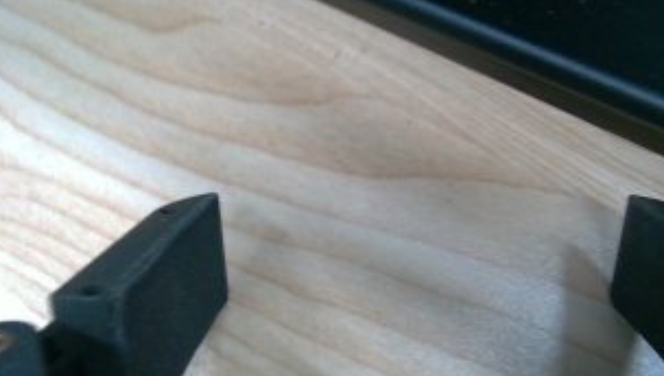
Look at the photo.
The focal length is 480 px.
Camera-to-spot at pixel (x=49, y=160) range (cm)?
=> 15
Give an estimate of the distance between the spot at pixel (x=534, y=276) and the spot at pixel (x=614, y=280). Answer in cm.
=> 3
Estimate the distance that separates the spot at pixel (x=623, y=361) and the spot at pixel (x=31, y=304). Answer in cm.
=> 15
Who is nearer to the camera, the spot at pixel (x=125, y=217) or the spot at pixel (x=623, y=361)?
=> spot at pixel (x=623, y=361)
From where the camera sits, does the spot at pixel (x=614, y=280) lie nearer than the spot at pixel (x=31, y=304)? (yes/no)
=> Yes
